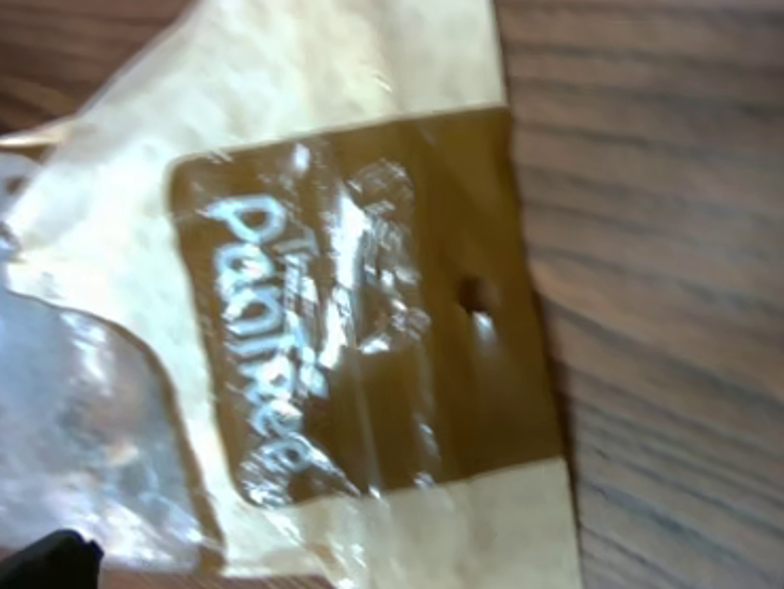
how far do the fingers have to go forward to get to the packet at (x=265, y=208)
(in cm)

About 5.3 centimeters along the axis.

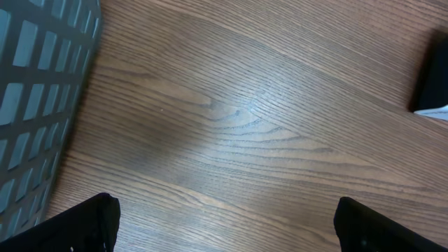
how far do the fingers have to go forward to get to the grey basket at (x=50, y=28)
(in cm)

About 8.8 centimeters along the axis.

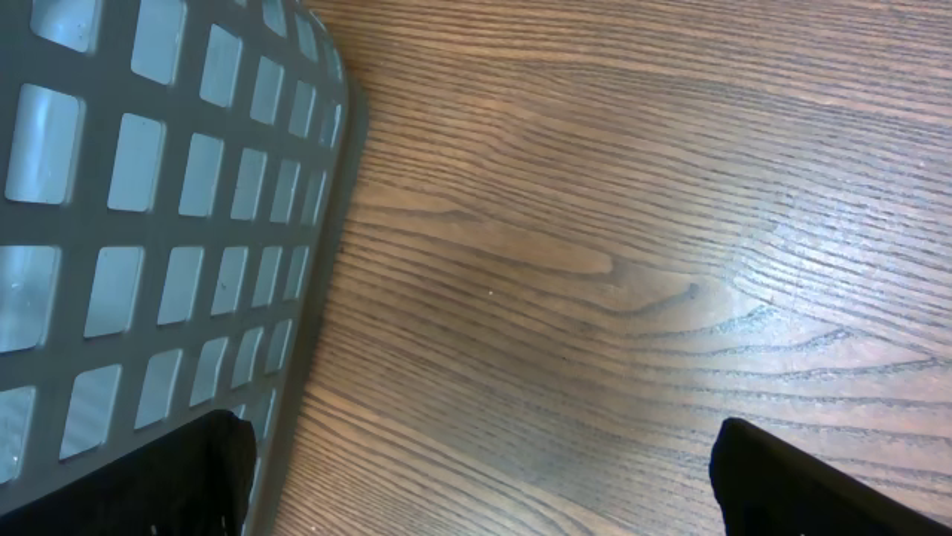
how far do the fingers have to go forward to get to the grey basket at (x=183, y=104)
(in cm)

About 7.4 centimeters along the axis.

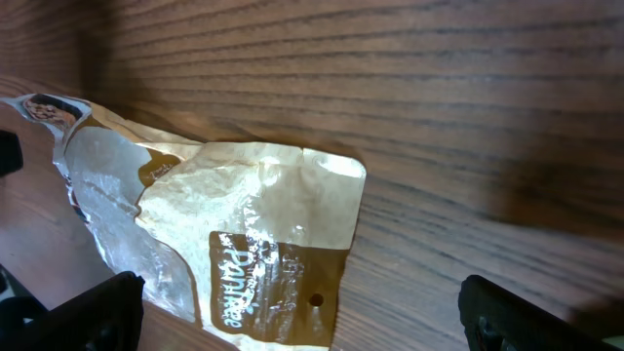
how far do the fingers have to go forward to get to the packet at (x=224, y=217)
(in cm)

About 5.0 centimeters along the axis.

